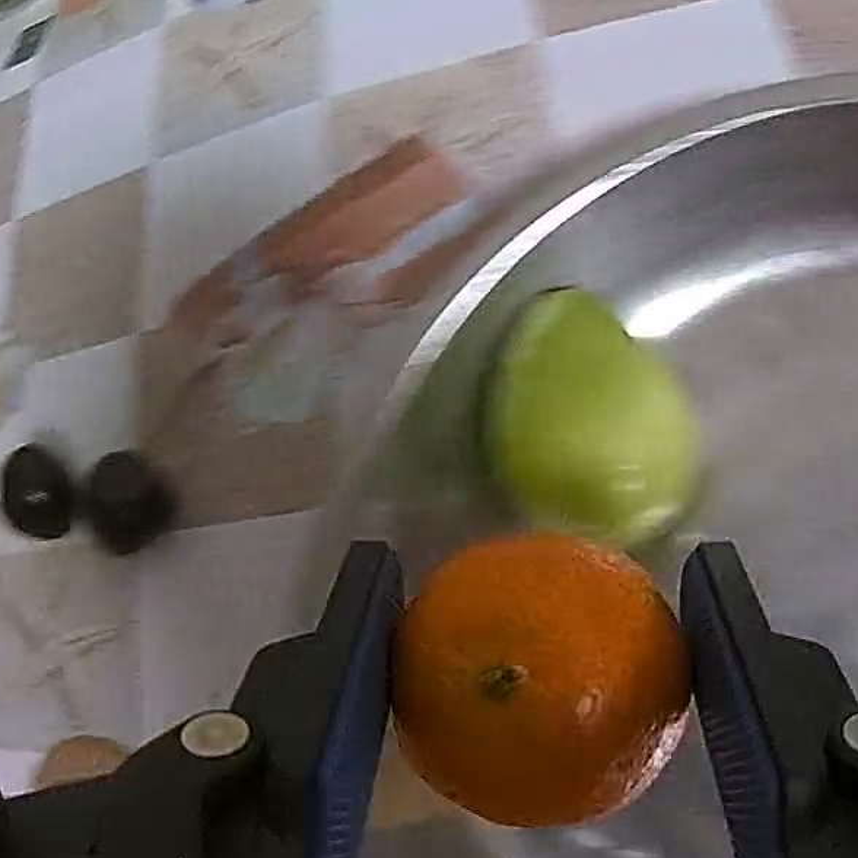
- gripper opening for the green fruit at pixel (590, 418) (centimetres): 4.9
- the green fruit at pixel (590, 418) vs the orange at pixel (540, 669) closest: orange
